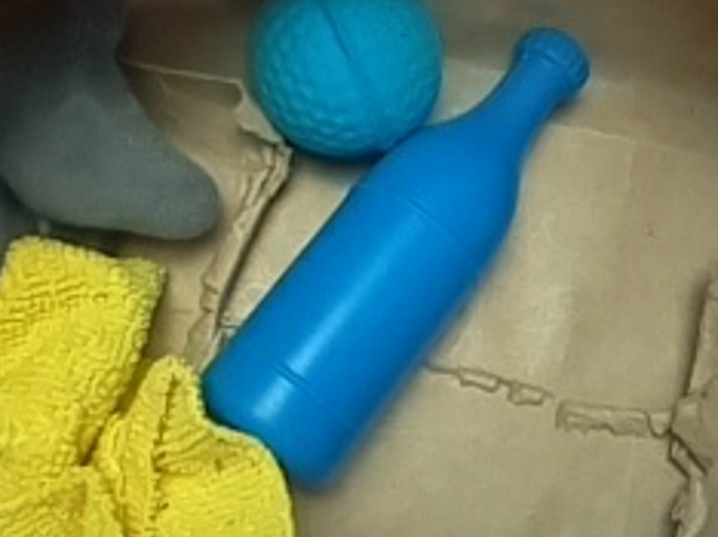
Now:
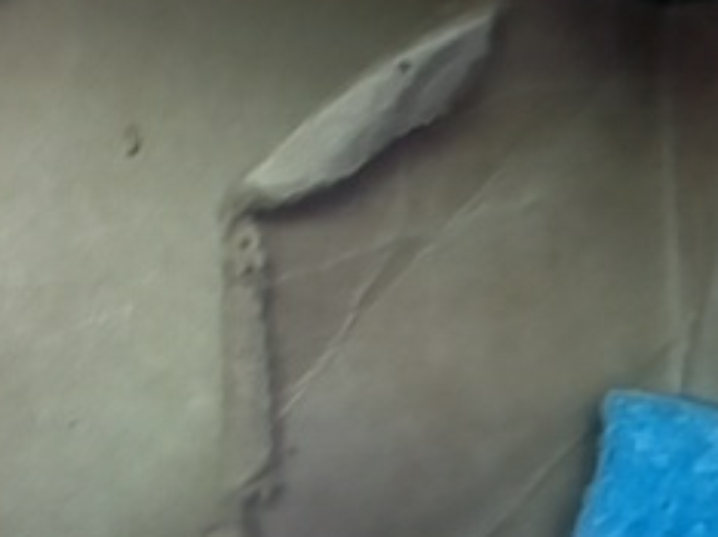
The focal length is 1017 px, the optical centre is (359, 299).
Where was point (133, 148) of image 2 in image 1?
[650, 232]
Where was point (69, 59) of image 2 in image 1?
[625, 187]
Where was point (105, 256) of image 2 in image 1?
[635, 280]
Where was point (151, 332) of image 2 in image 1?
[653, 317]
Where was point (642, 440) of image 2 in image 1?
out of view
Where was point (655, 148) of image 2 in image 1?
out of view
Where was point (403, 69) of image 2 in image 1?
out of view
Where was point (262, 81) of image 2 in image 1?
[709, 206]
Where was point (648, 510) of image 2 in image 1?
out of view
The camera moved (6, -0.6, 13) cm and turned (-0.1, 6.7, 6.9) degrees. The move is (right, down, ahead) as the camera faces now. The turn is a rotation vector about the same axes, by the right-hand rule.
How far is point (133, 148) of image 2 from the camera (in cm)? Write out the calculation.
Match in image 1: (650, 232)
Lens distortion: small
Corrected for the turn = (650, 232) rotated by (0.1, -6.7, -6.9) degrees = (515, 205)
Parallax in x = 515 − 133 = 382 px
Pixels from centre = 515 − 359 = 156 px
Depth = (focal length × move right − pixels from centre × move ahead) / parallax = (1017 × 6 − 156 × 13) / 382 = (6102 − 2028) / 382 = 4074 / 382 = 10.7 cm
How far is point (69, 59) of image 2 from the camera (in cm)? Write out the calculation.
Match in image 1: (625, 187)
Lens distortion: small
Corrected for the turn = (625, 187) rotated by (0.1, -6.7, -6.9) degrees = (486, 164)
Parallax in x = 486 − 69 = 417 px
Pixels from centre = 486 − 359 = 127 px
Depth = (focal length × move right − pixels from centre × move ahead) / parallax = (1017 × 6 − 127 × 13) / 417 = (6102 − 1651) / 417 = 4451 / 417 = 10.7 cm
